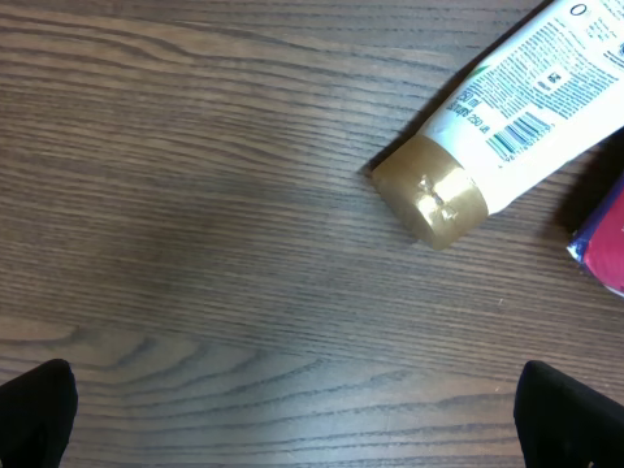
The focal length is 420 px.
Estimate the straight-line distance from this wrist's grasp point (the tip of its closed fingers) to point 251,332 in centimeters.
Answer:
13.9

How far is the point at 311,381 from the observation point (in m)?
0.235

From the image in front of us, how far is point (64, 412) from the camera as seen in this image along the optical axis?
9.0cm

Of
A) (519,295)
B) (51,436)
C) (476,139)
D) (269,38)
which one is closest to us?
(51,436)

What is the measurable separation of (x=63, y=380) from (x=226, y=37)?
174mm

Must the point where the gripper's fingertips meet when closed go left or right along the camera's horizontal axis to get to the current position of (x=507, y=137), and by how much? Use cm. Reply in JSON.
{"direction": "right", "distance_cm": 8.5}

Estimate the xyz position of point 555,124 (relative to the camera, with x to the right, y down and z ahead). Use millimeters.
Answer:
(98, -44, 174)

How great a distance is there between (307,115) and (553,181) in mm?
130

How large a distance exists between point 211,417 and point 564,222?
0.219 meters

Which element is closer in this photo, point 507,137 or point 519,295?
point 507,137

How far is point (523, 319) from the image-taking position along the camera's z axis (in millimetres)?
232

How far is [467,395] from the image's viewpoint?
0.238m

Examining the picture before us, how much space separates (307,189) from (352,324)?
0.252 ft

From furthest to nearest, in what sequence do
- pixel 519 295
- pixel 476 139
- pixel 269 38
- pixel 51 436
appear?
pixel 519 295 → pixel 269 38 → pixel 476 139 → pixel 51 436

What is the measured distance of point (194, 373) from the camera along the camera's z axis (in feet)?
0.763

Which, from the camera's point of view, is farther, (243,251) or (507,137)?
(243,251)

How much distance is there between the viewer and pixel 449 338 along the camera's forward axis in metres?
0.233

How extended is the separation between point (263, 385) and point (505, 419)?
13.7 cm

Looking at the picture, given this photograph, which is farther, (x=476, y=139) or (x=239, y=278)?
(x=239, y=278)

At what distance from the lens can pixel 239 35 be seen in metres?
0.206

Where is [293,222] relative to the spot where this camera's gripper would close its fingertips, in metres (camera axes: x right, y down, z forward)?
(-0.004, -0.040, 0.126)

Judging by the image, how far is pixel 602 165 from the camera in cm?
22.0

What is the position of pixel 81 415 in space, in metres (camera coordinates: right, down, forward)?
(-0.134, 0.105, 0.235)

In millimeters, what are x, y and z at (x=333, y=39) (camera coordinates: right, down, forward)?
(10, -95, 207)

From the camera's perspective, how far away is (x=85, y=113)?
20.9 centimetres

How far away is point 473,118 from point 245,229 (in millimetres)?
119

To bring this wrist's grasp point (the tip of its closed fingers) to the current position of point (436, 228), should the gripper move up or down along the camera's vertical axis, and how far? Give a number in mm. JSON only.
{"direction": "up", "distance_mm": 36}
